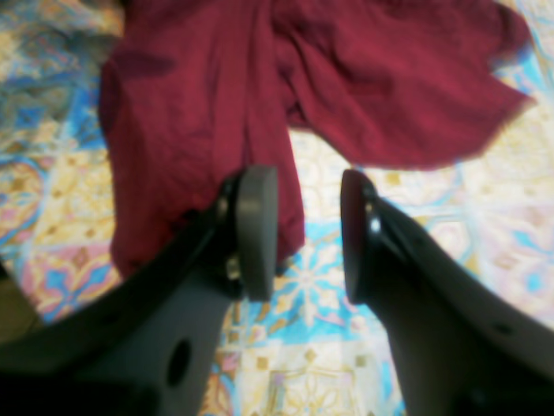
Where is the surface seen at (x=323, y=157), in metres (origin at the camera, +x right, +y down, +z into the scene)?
(0.039, -0.041, 0.256)

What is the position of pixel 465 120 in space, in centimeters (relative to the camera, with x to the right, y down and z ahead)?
(15.6, -7.2, 24.8)

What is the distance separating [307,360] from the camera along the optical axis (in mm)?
205

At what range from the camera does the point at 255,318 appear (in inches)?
8.63

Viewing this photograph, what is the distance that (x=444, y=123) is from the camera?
0.820 feet

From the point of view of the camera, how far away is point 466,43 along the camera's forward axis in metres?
0.277

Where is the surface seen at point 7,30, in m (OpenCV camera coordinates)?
(-0.287, -0.190, 0.358)

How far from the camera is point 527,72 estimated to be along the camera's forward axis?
262 mm

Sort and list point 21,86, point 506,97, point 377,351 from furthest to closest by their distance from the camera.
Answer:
point 21,86
point 506,97
point 377,351

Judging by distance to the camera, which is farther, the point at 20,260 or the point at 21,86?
the point at 21,86

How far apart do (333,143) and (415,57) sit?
4.47 inches

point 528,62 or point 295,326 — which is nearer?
point 295,326

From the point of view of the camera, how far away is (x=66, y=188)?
0.906ft

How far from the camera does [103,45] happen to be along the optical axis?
1.077 ft

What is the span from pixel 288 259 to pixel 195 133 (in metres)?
0.123

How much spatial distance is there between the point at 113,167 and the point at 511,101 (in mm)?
339

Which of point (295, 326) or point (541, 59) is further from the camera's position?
point (541, 59)

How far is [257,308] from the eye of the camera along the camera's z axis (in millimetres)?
221

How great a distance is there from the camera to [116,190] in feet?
0.866

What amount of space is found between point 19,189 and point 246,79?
0.212 metres

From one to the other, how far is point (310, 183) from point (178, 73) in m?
0.153

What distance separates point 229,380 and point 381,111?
23.3 centimetres

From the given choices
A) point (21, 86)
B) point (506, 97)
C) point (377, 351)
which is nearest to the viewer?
point (377, 351)
